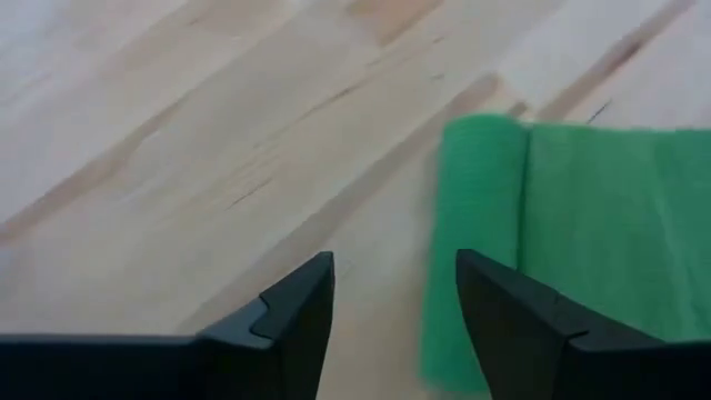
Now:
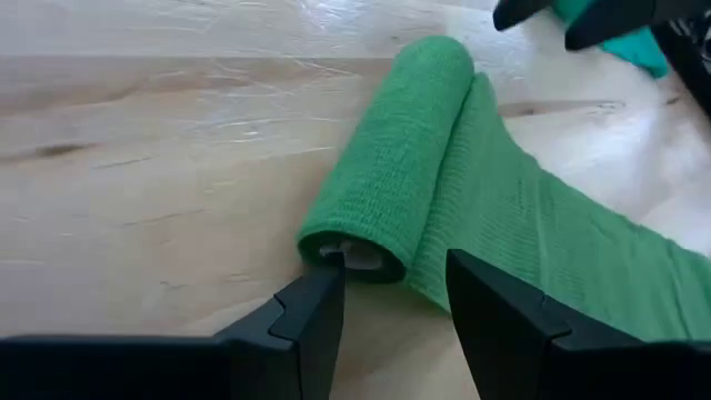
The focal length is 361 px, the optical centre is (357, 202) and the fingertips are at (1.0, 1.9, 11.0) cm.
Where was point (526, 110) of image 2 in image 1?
[631, 47]
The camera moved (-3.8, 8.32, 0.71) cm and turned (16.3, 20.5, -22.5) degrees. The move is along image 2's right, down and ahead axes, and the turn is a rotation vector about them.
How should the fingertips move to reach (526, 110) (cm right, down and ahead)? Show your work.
In image 1: (631, 47)
Lens distortion: small
Without the rotation = (631, 47) rotated by (-16.3, -20.5, 22.5) degrees = (472, 241)
Parallax in y = 241 - 110 = 131 px
Pixels from centre = 241 - 202 = 39 px
Depth = (focal length · move down - pixels from centre · move ahead) / parallax = (361 · 8.32 - 39 · 0.71) / 131 = (3003.52 - 27.69) / 131 = 2975.83 / 131 = 22.7 cm
Right of the camera = (x - centre x) · depth / focal length = (526 - 357) · 22.7 / 361 = 10.6 cm
Down from the camera = (y - centre y) · depth / focal length = (110 - 202) · 22.7 / 361 = -5.8 cm
Offset = (right, down, depth) - fingertips = (10.6, -5.8, 22.7) - (1.0, 1.9, 11.0) = (9.6, -7.7, 11.7) cm
Is that point where the fingertips would close? no
